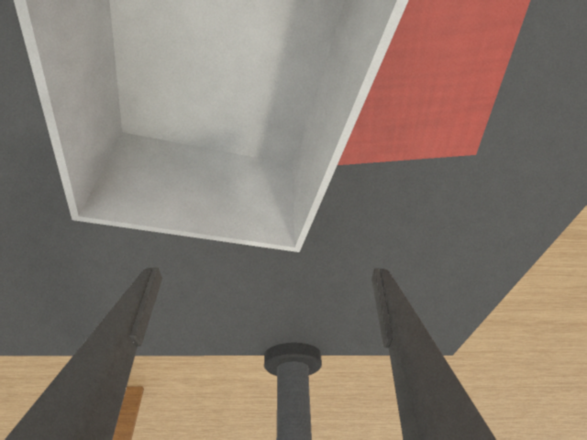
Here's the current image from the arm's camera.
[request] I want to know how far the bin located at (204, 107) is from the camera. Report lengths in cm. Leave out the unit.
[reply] 25.8
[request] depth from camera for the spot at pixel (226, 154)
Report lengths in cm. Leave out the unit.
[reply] 28.4
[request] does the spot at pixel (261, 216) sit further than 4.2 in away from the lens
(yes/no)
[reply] yes
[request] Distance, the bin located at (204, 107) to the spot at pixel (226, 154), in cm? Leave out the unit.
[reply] 4.0
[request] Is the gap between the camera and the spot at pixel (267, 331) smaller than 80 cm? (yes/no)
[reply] yes
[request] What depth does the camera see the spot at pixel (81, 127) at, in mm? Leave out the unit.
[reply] 197
